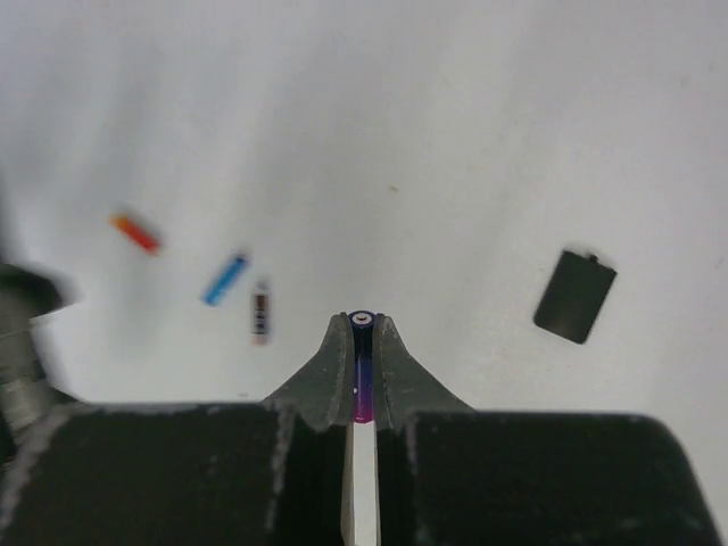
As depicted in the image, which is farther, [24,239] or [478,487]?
[24,239]

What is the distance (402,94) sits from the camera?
0.332 meters

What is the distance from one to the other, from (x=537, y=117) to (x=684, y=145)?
101 mm

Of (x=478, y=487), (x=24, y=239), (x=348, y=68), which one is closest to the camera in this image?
(x=478, y=487)

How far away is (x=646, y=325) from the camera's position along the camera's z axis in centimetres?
30.4

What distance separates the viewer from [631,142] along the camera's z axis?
1.018 ft

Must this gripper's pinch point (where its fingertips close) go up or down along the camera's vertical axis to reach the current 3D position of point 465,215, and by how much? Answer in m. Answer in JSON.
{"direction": "up", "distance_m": 0.061}

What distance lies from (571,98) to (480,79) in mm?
66

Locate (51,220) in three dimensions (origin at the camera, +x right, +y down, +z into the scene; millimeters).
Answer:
(-263, -47, 364)

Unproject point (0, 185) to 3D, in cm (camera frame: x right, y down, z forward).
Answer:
(-31.1, -7.6, 37.1)

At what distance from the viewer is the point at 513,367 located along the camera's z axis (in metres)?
0.315

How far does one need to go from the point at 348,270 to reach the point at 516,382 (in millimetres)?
145

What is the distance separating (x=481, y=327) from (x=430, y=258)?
6.1cm

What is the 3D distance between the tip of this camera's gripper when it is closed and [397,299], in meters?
0.179

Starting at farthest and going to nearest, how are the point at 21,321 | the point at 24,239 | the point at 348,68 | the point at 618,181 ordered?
the point at 24,239
the point at 348,68
the point at 618,181
the point at 21,321

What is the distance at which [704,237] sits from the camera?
0.989 ft

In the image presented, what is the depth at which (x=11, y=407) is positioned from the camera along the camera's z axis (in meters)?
0.194

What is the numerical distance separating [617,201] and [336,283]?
0.684ft

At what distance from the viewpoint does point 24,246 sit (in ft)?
1.203

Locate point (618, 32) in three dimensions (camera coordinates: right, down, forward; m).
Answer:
(0.178, -0.174, 0.314)

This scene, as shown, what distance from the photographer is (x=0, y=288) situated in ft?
0.570

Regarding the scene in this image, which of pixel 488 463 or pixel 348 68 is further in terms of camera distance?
pixel 348 68

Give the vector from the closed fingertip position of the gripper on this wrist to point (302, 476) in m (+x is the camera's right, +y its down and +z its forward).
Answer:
(-0.006, 0.003, -0.105)

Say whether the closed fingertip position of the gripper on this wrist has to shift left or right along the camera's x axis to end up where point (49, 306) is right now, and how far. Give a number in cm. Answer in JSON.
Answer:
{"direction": "left", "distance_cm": 13.2}

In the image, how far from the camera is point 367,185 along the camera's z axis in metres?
0.333

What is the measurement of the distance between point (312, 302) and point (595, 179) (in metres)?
0.222
